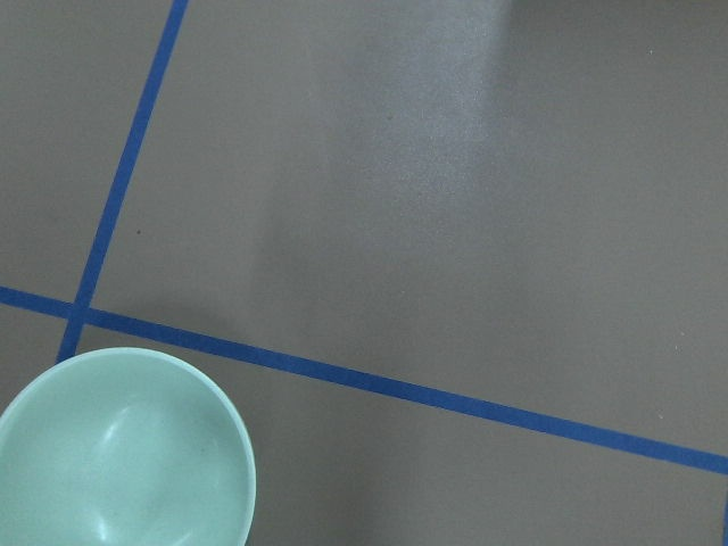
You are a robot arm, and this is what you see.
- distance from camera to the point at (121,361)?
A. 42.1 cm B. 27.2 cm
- B
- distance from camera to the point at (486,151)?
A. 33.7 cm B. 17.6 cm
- A
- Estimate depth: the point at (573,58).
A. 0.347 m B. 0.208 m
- A
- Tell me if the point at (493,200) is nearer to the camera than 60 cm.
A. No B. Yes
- B
